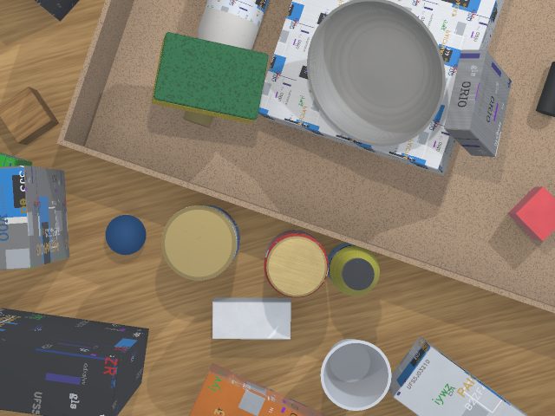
- From this vantage point, how far off is the block at column 536, row 213? (Unit: centimetres) Tell me briefly.
- Approximately 113.5 cm.
- Report the depth value at the spot at column 94, row 99. (Unit: centimetres) Tell me briefly.
- About 114.3 cm from the camera.
- How far away does the spot at column 219, row 116 sit from the point where this was shot? (Unit: centimetres) Answer in a sentence.
- It's roughly 111.0 cm from the lens.
- Given 60 cm, is the spot at column 353, row 208 nearer the camera than that? (yes/no)
- No
- What's the distance to the bowl at column 375, row 72 from the camera position? (Unit: centimetres) Tell me briefly.
- 107.5 cm, roughly.
